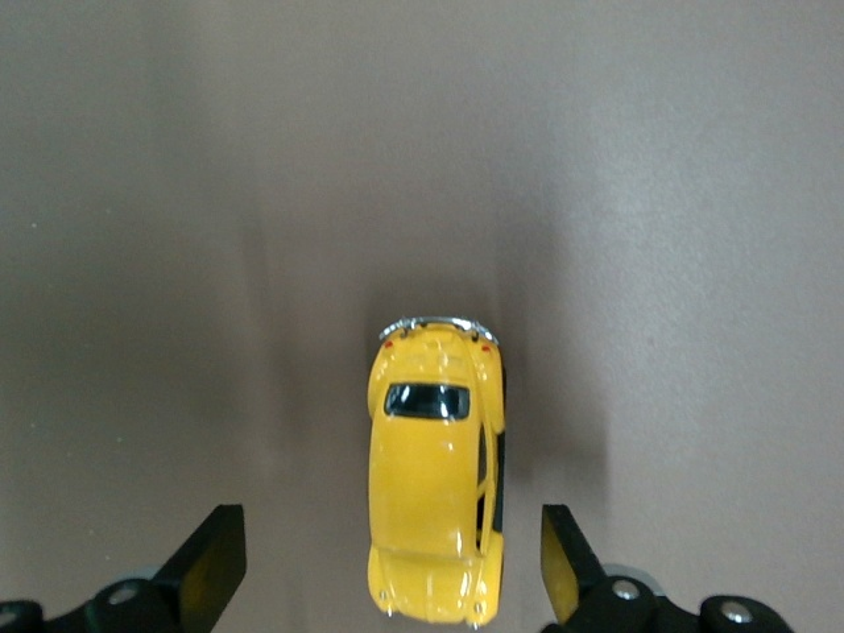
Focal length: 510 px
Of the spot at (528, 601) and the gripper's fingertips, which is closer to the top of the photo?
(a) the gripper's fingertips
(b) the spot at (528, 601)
a

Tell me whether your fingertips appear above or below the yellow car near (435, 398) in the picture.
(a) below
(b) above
a

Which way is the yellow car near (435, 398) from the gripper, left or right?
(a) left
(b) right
b

